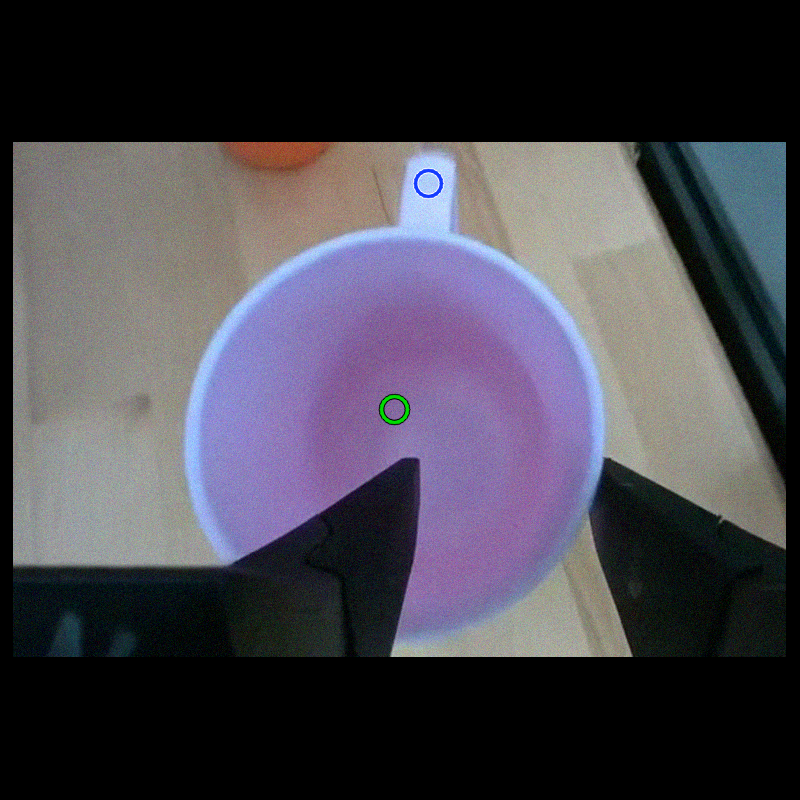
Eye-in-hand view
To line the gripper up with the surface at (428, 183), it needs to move 0.020 m to the left.
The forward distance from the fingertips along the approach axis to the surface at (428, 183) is 0.041 m.
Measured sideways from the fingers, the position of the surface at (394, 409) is 0.033 m to the left.
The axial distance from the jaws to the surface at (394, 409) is 0.046 m.
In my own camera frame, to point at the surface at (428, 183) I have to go up.
